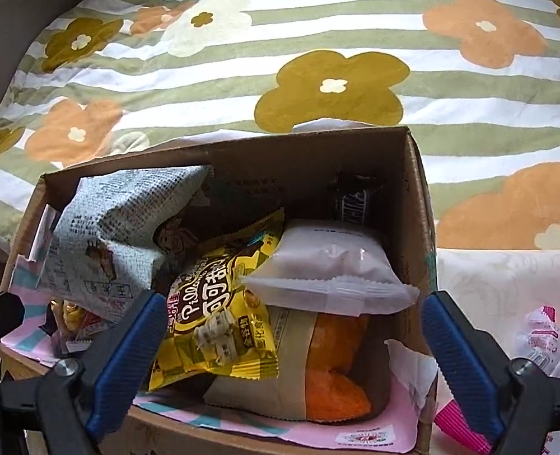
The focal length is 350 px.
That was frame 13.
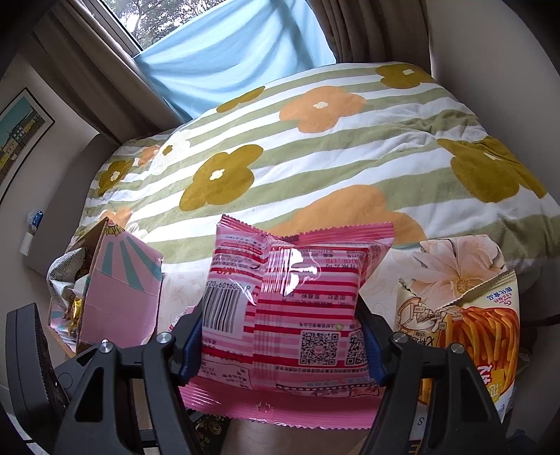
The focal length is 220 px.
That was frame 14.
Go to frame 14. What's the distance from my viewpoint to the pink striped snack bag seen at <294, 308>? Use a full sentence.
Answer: From the lens, the pink striped snack bag seen at <294, 308> is about 0.082 m away.
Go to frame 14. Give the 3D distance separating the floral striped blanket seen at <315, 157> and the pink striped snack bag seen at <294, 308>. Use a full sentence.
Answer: A string stretched from the floral striped blanket seen at <315, 157> to the pink striped snack bag seen at <294, 308> would measure 0.479 m.
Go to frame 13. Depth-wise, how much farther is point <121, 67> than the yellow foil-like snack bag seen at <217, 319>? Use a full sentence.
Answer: Compared with the yellow foil-like snack bag seen at <217, 319>, point <121, 67> is farther from the lens by 0.640 m.
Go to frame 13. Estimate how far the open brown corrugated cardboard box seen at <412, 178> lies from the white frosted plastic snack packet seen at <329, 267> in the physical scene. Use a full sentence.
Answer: The direct distance between the white frosted plastic snack packet seen at <329, 267> and the open brown corrugated cardboard box seen at <412, 178> works out to 0.063 m.
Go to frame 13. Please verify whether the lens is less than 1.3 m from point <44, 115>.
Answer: yes
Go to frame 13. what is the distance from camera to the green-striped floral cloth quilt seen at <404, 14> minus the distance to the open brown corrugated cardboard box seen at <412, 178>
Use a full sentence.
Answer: The additional distance from the camera to the green-striped floral cloth quilt seen at <404, 14>, beyond the open brown corrugated cardboard box seen at <412, 178>, is 0.465 m.
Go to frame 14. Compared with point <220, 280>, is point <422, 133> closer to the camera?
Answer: no
